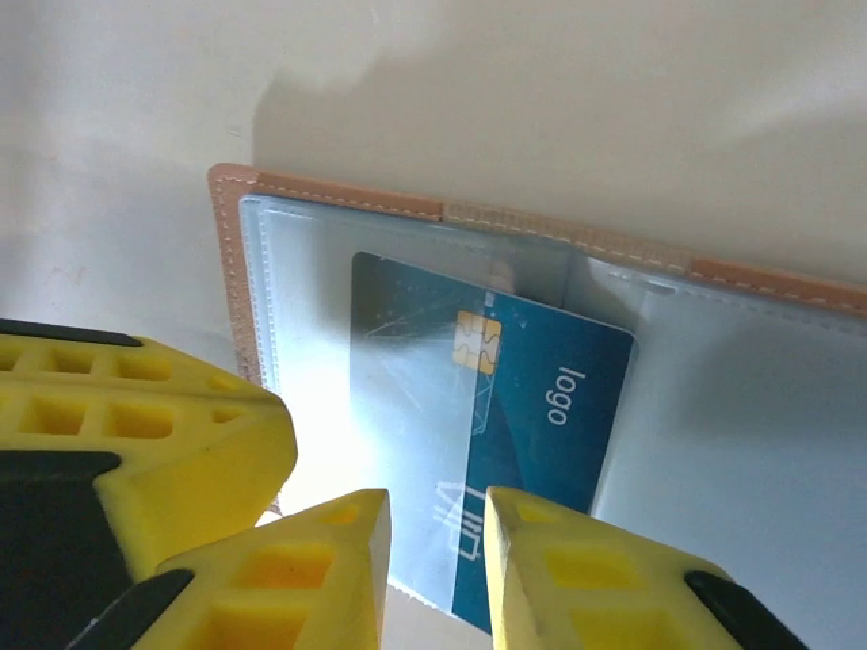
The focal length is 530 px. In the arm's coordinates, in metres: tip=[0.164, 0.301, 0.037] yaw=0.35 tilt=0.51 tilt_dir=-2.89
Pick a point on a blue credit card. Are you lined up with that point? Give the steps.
Blue credit card: pixel (482, 386)
Going straight down, the gripper lands at: (473, 469)
Offset right in the picture ~ 0.001 m
Offset up in the picture ~ 0.020 m
Picture right, in the arm's axes = (cos(yaw), sin(yaw)) = (cos(0.35), sin(0.35)) = (0.939, 0.343)
Picture up, in the arm's axes = (-sin(yaw), cos(yaw)) = (-0.343, 0.939)
Move = offset right * picture right + offset up * picture up = 0.001 * (0.939, 0.343) + 0.020 * (-0.343, 0.939) = (-0.006, 0.019) m
Goal = tip + move = (0.164, 0.301) + (-0.006, 0.019) = (0.158, 0.320) m
Length of the move = sqrt((-0.006)**2 + 0.019**2) = 0.01992 m
Lined up (within 0.02 m)? 0.01992 < 0.02, so yes
